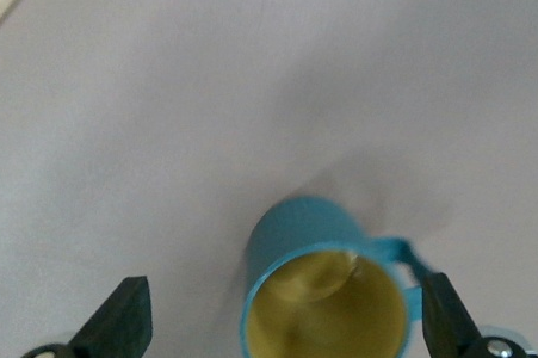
In the image, to point at the teal cup @ (x=320, y=297), up or down for the end effector? Answer: The gripper should go down.
can u tell if the teal cup @ (x=320, y=297) is left or right of gripper Answer: Confirmed: right.
What's the remaining forward stroke to the teal cup @ (x=320, y=297)? Answer: Around 13 centimetres forward.
